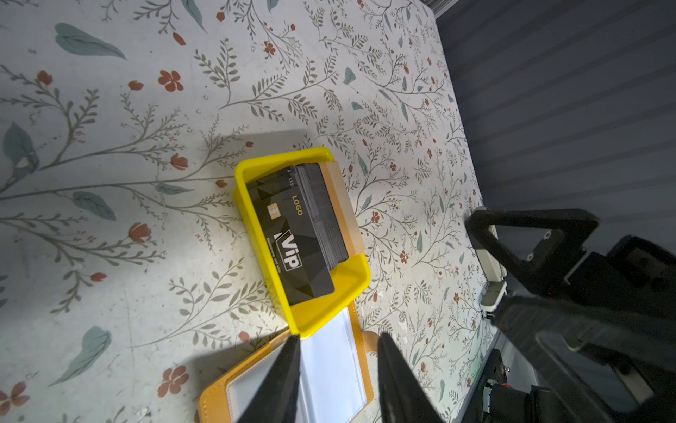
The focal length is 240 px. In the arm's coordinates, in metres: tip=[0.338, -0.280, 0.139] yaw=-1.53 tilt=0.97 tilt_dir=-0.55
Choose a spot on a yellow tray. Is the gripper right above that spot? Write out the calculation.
Yellow tray: at (306, 316)
Going straight down, the gripper lands at: (235, 318)
Gap right in the picture ≈ 0.048 m
Gap up in the picture ≈ 0.000 m
Picture right, in the arm's axes = (cos(yaw), sin(yaw)) = (cos(-1.53), sin(-1.53)) = (0.041, -0.999)
Picture up, in the arm's axes = (-sin(yaw), cos(yaw)) = (0.999, 0.041)
Move = gap right · picture right + gap up · picture up = 0.048 · (0.041, -0.999) + 0.000 · (0.999, 0.041) = (0.002, -0.048) m
Target = tip + move = (0.338, -0.280) + (0.002, -0.048) = (0.340, -0.328) m
Length of the move = √(0.002² + (-0.048)²) = 0.048 m
Lined up (within 0.02 m)? 0.048 ≥ 0.02, so no
